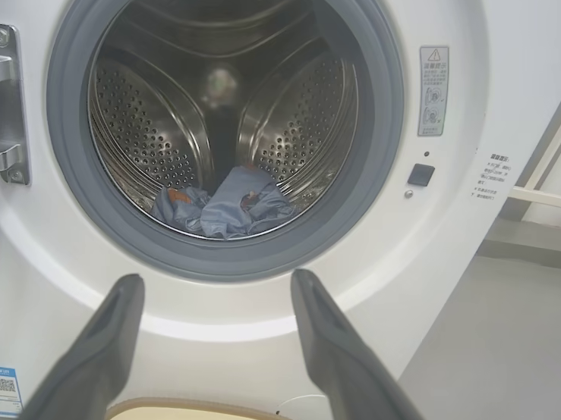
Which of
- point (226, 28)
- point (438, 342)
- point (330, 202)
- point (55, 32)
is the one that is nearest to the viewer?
point (55, 32)

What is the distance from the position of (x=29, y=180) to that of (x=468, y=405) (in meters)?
0.883

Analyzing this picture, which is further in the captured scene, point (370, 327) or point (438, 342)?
point (438, 342)

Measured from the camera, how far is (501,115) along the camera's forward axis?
0.376 metres

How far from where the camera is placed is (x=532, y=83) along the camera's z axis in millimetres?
367

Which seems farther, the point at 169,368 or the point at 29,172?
the point at 169,368

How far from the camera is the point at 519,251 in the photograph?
4.990 ft

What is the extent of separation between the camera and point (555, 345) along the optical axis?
1.056 metres

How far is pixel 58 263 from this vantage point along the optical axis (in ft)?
1.244

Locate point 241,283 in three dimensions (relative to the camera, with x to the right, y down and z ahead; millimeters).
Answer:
(-46, 89, 437)

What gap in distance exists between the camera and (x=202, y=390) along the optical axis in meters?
0.480

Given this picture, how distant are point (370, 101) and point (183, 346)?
1.139 feet

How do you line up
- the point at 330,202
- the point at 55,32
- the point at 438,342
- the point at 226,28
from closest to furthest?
the point at 55,32
the point at 330,202
the point at 226,28
the point at 438,342

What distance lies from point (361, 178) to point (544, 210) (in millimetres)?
1717

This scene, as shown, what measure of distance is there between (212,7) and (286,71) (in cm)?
16.2

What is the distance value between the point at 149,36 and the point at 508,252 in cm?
148.9

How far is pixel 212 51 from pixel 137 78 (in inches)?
5.61

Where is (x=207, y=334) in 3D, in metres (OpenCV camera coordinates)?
(-0.089, 0.157, 0.445)

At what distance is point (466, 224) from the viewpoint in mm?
425

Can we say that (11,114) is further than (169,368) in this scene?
No

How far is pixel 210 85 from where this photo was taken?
0.675 m

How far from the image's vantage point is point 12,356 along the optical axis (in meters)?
0.406

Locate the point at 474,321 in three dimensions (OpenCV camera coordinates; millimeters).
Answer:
(537, 311, 1067)
